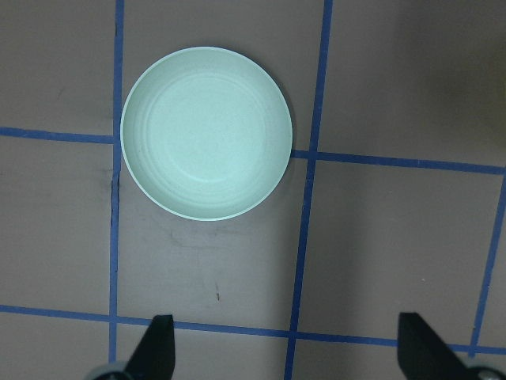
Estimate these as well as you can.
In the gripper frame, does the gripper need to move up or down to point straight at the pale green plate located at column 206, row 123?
Up.

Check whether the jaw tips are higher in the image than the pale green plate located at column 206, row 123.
No.

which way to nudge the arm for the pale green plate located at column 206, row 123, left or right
Left.

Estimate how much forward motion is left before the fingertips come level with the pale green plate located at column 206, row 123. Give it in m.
0.298 m.

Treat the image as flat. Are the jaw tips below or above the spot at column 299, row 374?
Above.

